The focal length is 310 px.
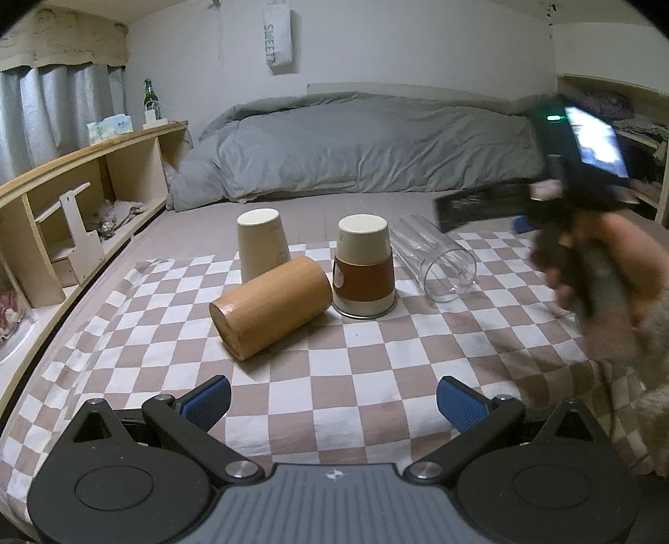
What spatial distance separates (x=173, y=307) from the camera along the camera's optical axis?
394mm

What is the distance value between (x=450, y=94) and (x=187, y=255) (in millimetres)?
1310

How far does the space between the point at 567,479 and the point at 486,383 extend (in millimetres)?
248

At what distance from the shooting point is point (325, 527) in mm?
45

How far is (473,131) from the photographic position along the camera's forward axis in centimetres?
103.2

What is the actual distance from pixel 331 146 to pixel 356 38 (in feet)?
2.059

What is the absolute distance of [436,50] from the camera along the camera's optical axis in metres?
1.017

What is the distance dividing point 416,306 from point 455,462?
31.9cm

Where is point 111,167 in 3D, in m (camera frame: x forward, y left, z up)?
(0.887, 0.856, 0.532)

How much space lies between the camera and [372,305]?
35.5cm

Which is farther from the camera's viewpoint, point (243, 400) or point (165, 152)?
point (165, 152)

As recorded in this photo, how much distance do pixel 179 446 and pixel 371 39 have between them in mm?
1520

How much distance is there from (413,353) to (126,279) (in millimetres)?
535

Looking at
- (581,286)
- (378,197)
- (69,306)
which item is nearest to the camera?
(581,286)

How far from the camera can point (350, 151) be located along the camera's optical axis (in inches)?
37.92

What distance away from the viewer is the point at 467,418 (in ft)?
0.357

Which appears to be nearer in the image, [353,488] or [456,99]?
[353,488]

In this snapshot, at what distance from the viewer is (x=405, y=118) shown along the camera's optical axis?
3.438 ft

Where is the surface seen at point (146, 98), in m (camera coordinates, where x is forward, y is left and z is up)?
(0.960, 0.820, 0.909)

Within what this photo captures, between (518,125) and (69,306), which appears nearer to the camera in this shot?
(69,306)

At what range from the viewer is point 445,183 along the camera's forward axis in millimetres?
1006

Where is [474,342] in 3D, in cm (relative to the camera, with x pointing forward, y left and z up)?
(31.6, -15.3, -4.0)

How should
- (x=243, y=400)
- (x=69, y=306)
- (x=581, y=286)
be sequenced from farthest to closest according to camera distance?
1. (x=69, y=306)
2. (x=243, y=400)
3. (x=581, y=286)
